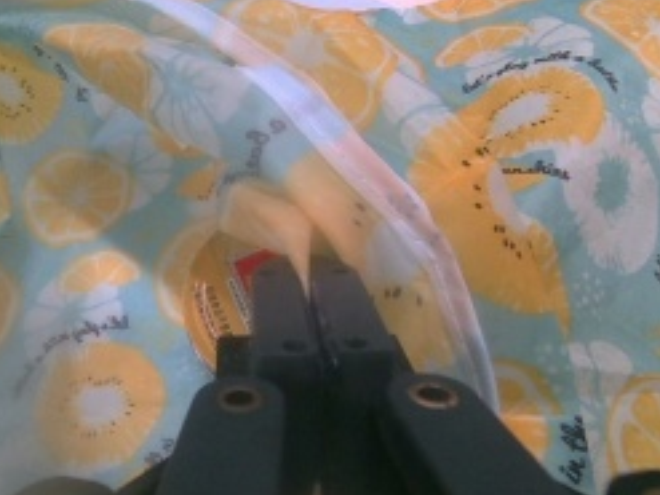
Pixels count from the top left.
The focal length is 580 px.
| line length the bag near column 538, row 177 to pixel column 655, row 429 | 7.5 cm |
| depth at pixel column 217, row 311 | 17.9 cm |
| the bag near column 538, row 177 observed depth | 18.1 cm |
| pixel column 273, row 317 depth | 8.7 cm |
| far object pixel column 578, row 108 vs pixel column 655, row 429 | Pixel column 578, row 108 |
